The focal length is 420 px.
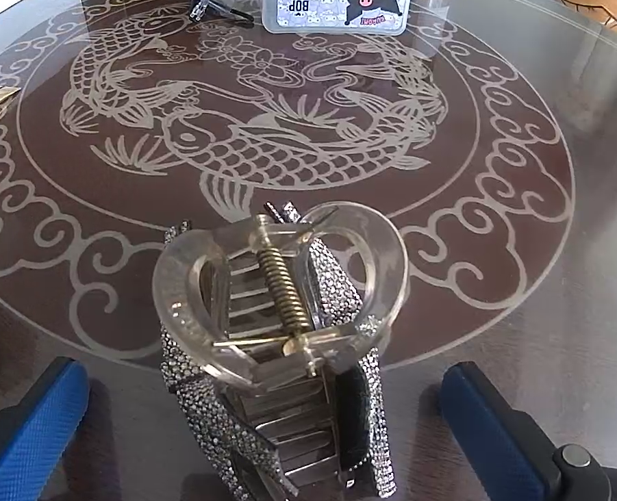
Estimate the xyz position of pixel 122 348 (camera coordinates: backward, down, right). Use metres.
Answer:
(-0.114, 0.029, -0.055)

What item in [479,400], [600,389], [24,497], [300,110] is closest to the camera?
[24,497]

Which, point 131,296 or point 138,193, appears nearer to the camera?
point 131,296

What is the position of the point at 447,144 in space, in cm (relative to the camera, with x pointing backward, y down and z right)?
(-18.2, -4.8, 6.5)

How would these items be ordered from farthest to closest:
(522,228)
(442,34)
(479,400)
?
(442,34), (522,228), (479,400)

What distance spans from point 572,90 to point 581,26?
0.687 ft

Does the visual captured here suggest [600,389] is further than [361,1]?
No

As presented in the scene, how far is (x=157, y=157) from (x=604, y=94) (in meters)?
0.313

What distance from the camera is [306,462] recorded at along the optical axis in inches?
3.67

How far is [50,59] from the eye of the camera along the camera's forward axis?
0.206 metres

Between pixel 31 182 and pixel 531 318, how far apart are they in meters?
0.203

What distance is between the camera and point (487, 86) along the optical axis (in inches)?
8.65

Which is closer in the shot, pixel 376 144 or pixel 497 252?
pixel 497 252

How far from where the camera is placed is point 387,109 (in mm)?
192

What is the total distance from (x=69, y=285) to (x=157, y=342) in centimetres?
3.9

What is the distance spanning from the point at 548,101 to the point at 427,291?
176mm

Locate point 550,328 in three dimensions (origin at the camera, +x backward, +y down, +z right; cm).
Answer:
(-13.2, 2.8, 8.7)

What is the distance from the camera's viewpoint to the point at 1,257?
126 millimetres

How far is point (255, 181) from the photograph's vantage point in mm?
157

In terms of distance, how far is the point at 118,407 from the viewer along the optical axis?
10.4cm

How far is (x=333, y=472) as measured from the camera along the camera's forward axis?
0.316ft

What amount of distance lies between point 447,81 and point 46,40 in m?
0.262

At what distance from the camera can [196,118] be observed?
176 millimetres
